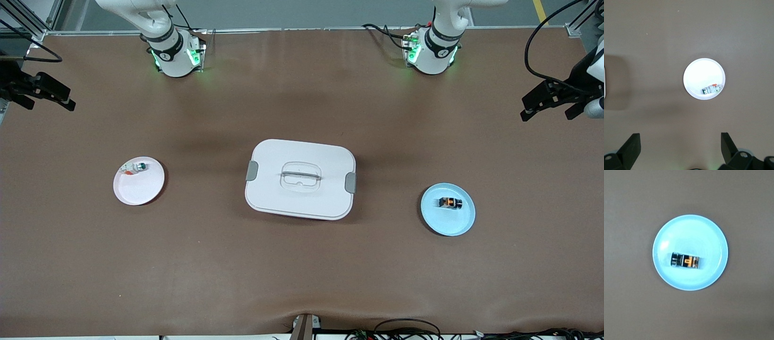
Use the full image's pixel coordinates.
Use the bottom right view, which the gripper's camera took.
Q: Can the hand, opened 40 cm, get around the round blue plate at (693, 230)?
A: Yes
